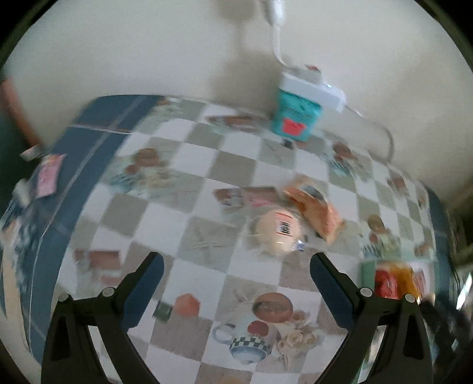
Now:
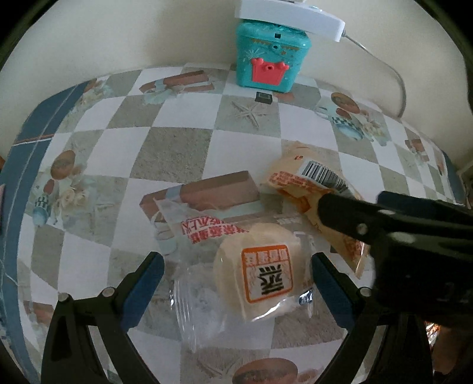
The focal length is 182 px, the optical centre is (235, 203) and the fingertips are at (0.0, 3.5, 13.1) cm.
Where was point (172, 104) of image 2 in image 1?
[230, 137]
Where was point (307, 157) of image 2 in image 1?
[307, 183]
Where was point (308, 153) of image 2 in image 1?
[308, 181]
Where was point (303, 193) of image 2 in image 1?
[302, 200]
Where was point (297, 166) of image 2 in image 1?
[301, 186]
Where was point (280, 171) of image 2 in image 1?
[292, 187]
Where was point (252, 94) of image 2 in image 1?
[280, 140]
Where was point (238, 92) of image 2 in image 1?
[272, 137]
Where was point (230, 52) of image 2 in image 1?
[268, 105]
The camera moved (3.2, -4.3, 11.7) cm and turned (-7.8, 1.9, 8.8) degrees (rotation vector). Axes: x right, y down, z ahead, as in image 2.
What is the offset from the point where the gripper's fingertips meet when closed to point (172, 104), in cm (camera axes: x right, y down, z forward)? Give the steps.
Same point in image 1: (230, 137)
Lens distortion: too large to triangulate
Depth ~ 17.5 cm
Right of the camera ~ -7.2 cm
Down from the camera ~ -11.2 cm
From the fingertips = (right, down, depth) - fingertips = (-7.2, -11.2, 17.5) - (0.0, 3.5, 13.1) = (-7.2, -14.7, 4.4) cm
Would closing now pinch that exact spot? no
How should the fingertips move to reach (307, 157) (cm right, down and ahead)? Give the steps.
Same point in image 1: (307, 183)
Lens distortion: too large to triangulate
Depth ~ 11.6 cm
Right of the camera ~ 4.9 cm
Down from the camera ~ -3.2 cm
From the fingertips = (right, down, depth) - fingertips = (4.9, -3.2, 11.6) - (0.0, 3.5, 13.1) = (4.9, -6.7, -1.5) cm
Would closing now pinch that exact spot? no
